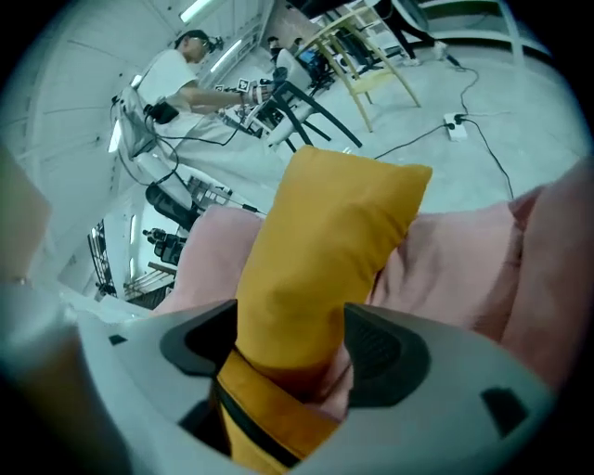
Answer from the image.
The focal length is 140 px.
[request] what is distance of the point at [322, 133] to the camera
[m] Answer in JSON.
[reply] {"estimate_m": 1.069}
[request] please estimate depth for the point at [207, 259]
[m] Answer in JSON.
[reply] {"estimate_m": 0.261}
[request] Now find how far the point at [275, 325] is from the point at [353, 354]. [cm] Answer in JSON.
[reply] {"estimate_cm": 9.1}
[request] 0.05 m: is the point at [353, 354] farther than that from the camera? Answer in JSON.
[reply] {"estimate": true}
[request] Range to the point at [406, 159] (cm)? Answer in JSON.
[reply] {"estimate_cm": 56.1}
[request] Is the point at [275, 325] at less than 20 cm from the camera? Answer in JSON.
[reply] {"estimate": true}
